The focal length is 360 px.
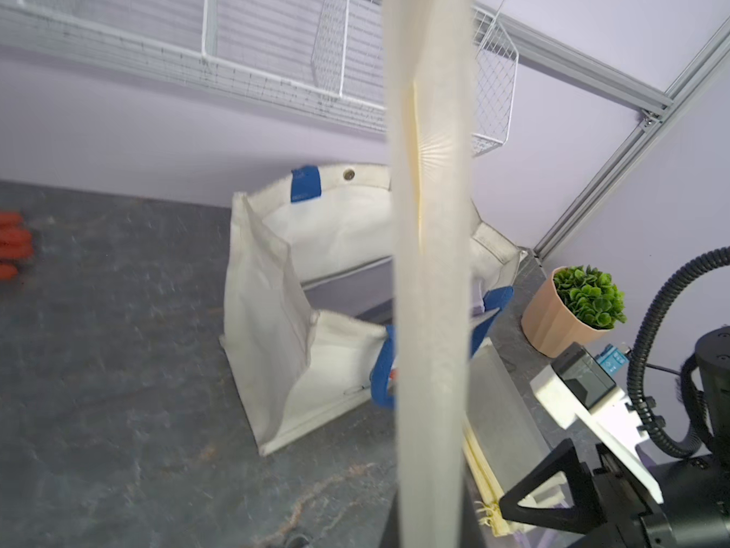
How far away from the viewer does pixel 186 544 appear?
0.382m

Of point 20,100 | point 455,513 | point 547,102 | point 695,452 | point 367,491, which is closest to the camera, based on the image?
point 455,513

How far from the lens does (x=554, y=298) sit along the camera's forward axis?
58.2 centimetres

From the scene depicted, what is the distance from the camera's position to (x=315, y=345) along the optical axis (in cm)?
31.9

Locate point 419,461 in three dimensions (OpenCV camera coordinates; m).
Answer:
(0.013, 0.041, 0.085)

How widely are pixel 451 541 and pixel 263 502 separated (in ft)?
1.357

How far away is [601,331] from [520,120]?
366 millimetres

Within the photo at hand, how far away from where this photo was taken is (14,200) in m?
0.546

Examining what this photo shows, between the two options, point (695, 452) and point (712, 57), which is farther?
point (712, 57)

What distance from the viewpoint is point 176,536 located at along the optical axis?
383mm

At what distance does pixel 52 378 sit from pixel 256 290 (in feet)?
0.752

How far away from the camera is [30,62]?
0.461m

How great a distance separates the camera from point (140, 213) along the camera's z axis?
1.942 feet

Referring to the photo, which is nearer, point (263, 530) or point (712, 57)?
point (263, 530)

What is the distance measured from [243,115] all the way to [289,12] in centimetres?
14.5

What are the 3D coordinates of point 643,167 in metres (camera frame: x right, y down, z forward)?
(0.564, -0.202, 0.652)

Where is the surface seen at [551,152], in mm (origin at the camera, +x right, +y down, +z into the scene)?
(365, -222, 657)

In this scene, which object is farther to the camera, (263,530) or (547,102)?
(547,102)

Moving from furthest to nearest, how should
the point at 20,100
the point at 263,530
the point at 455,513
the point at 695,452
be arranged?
the point at 20,100, the point at 263,530, the point at 695,452, the point at 455,513

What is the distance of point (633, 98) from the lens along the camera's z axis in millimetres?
568

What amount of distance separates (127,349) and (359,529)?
0.330 m

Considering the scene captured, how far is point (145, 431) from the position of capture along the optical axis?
429 millimetres

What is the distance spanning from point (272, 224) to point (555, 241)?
701 mm
